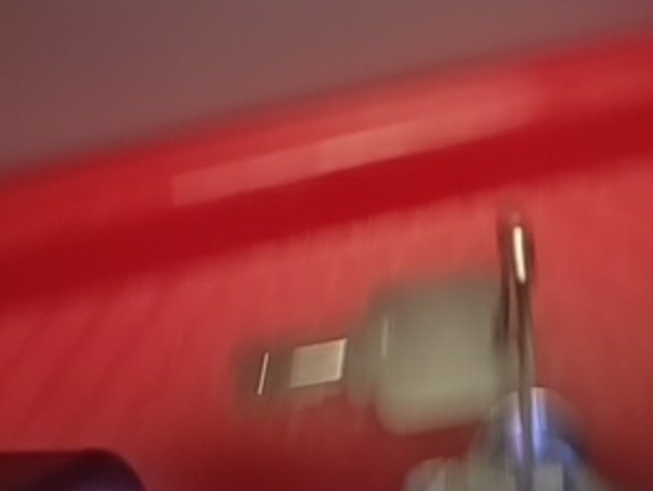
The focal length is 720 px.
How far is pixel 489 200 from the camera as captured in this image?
13.1 centimetres

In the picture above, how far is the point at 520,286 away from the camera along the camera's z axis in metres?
0.127

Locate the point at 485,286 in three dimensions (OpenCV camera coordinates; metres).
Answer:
(0.028, 0.007, 0.128)

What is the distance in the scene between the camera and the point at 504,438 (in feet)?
0.398

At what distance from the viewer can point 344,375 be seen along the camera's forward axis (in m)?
0.127

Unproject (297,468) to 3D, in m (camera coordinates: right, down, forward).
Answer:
(-0.005, 0.038, 0.124)

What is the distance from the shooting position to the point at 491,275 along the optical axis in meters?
0.128

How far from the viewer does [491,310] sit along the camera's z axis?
0.415 ft

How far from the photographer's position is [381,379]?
0.126 meters

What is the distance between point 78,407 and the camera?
0.129 metres

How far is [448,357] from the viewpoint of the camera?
0.126 meters

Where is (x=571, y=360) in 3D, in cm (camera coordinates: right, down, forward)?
(4.3, 2.1, 12.4)
